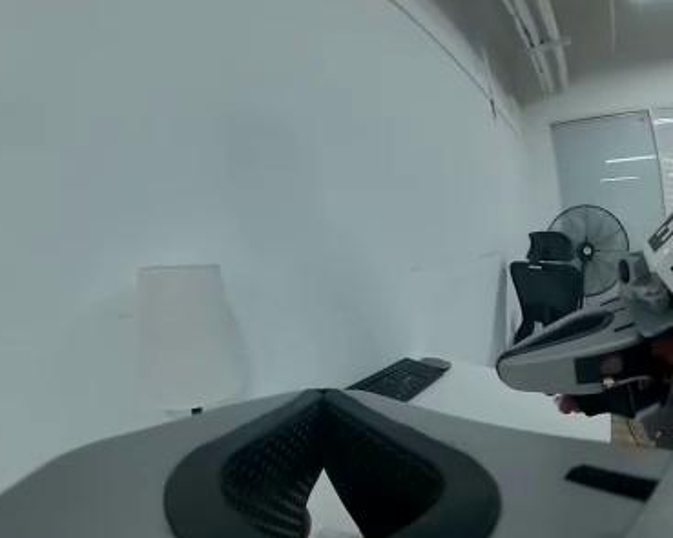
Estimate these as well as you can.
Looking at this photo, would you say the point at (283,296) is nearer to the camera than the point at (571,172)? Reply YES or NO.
YES
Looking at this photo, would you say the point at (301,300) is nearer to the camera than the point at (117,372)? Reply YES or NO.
NO
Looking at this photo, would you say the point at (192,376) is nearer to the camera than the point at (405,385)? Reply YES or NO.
YES
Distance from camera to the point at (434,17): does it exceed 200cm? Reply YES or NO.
NO
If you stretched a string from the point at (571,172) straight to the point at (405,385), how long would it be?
Between the point at (571,172) and the point at (405,385), the distance is 299cm.
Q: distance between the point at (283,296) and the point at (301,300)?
The real-world distance between the point at (283,296) and the point at (301,300) is approximately 5cm.
